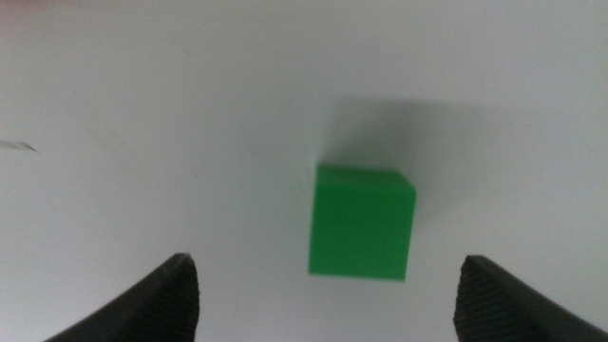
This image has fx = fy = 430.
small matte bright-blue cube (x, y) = No small matte bright-blue cube in this image
